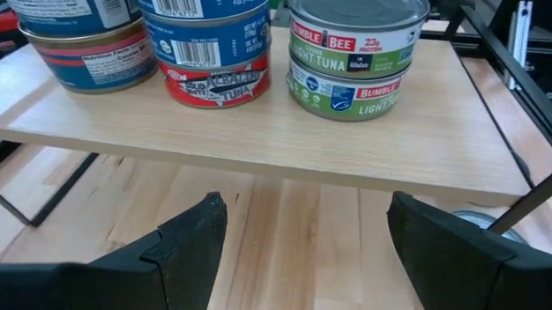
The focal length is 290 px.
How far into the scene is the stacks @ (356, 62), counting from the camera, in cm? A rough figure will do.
The stacks @ (356, 62) sits about 18 cm away.

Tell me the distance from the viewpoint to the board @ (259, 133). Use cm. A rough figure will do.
The depth is 21 cm.

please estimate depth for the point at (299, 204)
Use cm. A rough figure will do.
Looks like 36 cm.

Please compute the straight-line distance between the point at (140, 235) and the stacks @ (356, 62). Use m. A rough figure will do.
About 0.30 m, straight-line.

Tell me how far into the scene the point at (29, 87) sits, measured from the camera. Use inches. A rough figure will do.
10 in or so.

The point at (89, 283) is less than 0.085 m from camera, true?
yes

